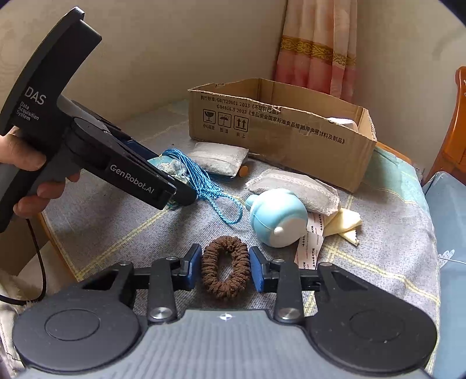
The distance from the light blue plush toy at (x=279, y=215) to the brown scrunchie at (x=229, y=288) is 0.064 m.
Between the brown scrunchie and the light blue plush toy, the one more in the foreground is the brown scrunchie.
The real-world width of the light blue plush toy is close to 0.045 m.
